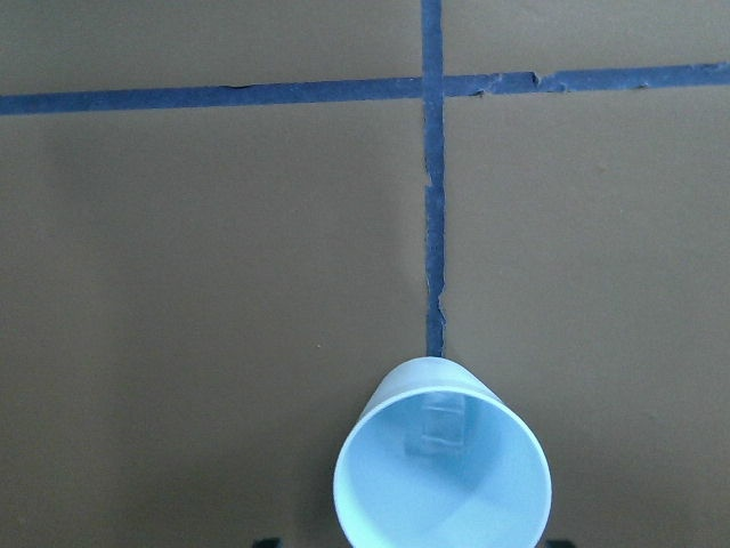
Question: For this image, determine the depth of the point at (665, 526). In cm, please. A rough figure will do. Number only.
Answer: 27

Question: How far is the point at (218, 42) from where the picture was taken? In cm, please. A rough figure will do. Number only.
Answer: 26

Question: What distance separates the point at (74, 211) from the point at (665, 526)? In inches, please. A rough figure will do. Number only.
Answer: 13

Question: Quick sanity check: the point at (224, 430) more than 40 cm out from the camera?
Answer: No.

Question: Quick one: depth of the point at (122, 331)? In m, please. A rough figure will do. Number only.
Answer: 0.28

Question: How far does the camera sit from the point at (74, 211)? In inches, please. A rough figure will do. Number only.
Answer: 11

